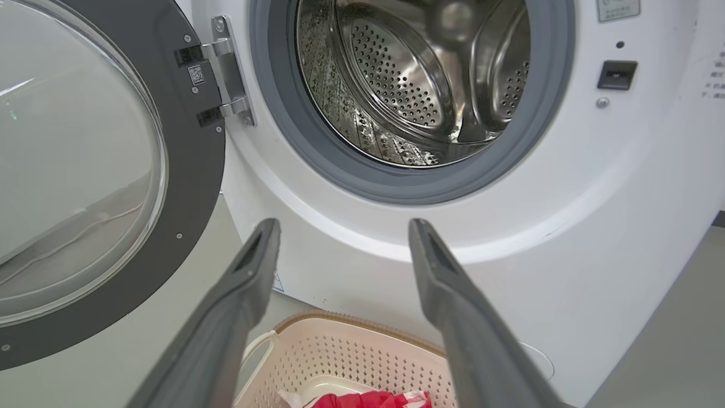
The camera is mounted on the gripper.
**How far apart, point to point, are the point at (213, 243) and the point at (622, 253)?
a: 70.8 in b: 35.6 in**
b

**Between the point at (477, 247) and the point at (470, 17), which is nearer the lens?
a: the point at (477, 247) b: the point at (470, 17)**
a

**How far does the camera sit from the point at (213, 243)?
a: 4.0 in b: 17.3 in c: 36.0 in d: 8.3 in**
c

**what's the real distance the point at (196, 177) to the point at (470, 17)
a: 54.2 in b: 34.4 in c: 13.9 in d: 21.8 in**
d

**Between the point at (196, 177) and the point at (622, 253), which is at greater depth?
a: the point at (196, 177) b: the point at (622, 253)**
a

